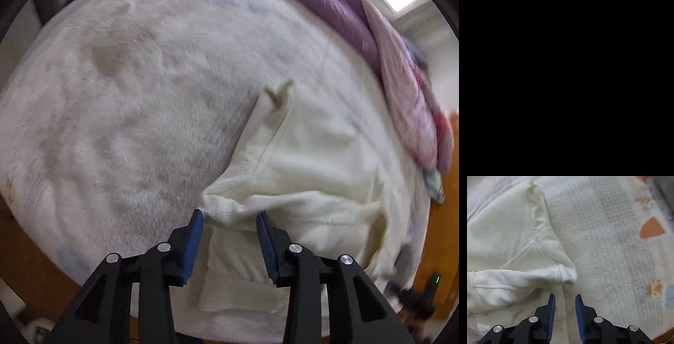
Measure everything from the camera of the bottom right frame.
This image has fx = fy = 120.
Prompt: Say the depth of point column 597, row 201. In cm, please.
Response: 13.9 cm or so.

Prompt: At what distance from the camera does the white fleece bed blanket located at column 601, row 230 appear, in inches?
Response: It's 5.4 in away.

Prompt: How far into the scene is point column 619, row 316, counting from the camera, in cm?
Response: I'd say 12.7 cm.

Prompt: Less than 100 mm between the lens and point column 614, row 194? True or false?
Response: False.

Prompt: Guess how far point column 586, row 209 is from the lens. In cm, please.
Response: It's roughly 14.2 cm from the lens.

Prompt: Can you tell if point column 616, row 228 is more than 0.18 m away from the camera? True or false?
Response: False.

